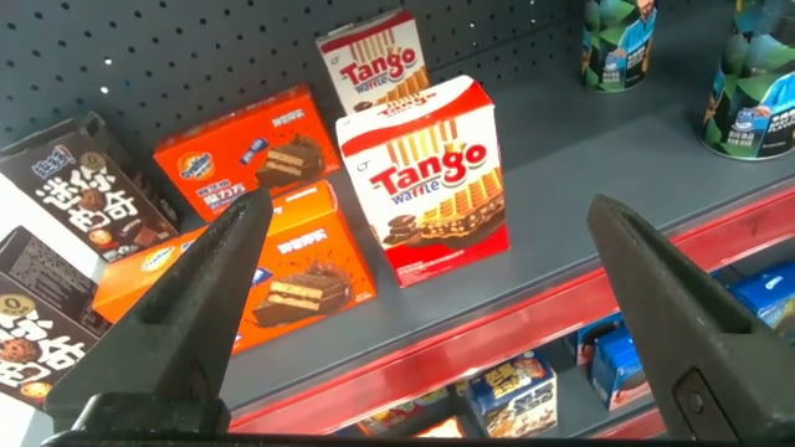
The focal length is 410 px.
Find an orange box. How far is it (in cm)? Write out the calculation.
Location: (266, 138)
Edges: (176, 185), (324, 126)
Apparent span = √((324 − 176)² + (185 − 126)²) = 159 px
Actual span ≈ 17.5 cm
Distance = focal length × actual span ÷ apparent span = 410 × 17.5 ÷ 159 = 45.1 cm
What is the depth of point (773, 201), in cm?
31.4
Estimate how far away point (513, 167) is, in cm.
41.4
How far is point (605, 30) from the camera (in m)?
0.42
